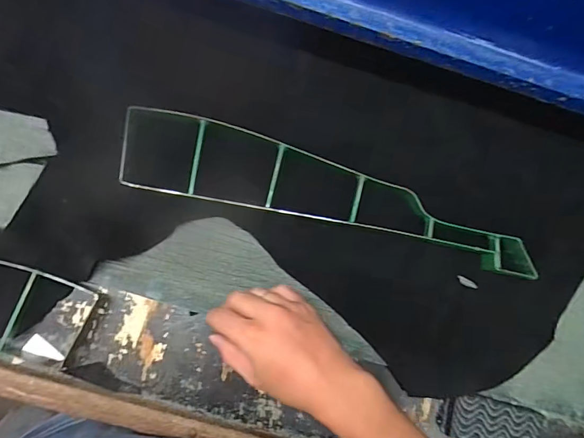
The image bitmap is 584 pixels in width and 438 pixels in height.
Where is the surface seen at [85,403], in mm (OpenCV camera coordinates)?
(-223, 199, 439)

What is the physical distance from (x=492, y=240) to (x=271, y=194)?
0.879 ft

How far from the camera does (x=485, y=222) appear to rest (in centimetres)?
56.9

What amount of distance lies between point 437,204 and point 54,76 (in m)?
0.546

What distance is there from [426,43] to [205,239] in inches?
12.65

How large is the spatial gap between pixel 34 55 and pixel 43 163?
13.3cm

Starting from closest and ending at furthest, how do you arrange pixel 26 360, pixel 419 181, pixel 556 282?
pixel 26 360
pixel 556 282
pixel 419 181

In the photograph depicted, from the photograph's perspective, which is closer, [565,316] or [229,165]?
[229,165]

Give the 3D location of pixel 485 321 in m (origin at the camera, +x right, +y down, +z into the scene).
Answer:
(0.240, 0.127, 0.505)

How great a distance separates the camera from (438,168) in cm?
62.4

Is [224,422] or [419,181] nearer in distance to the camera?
[224,422]

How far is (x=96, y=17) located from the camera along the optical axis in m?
0.495

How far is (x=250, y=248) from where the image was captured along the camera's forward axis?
48.2cm

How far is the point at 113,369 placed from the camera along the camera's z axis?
1.538 feet

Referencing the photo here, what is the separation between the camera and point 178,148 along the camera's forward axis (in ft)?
1.503

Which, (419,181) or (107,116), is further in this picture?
(419,181)

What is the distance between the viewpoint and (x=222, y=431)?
1.491 ft

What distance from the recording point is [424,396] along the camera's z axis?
49.5 cm

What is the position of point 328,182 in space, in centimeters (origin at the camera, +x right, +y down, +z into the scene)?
(6.5, -6.4, 71.9)

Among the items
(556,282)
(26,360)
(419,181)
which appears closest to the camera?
(26,360)

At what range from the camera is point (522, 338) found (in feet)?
1.648

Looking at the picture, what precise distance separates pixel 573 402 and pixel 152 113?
0.609 meters

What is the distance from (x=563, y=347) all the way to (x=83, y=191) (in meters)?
0.605
